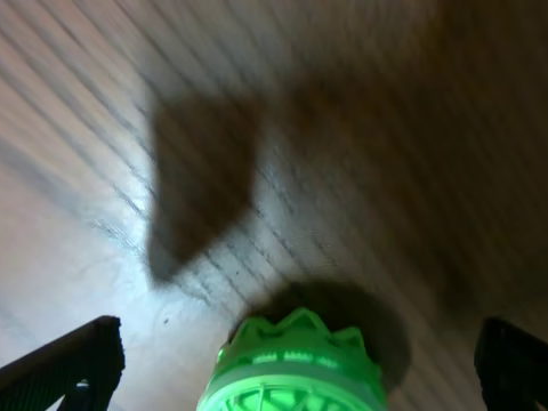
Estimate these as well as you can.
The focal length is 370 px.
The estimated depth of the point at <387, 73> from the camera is 3.0 inches.
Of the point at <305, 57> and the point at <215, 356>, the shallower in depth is the point at <305, 57>.
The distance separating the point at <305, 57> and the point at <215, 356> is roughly 3.7 inches.
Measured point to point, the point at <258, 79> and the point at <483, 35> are 1.8 inches apart.
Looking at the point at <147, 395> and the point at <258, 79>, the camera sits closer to the point at <258, 79>.
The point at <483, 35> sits 2.8 inches from the camera.
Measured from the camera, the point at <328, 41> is 2.9 inches away.
